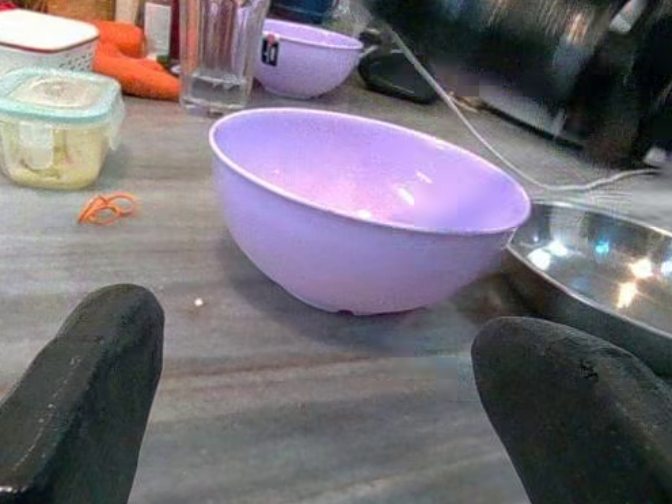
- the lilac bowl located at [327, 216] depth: 191 millimetres
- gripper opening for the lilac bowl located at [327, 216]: 116 millimetres
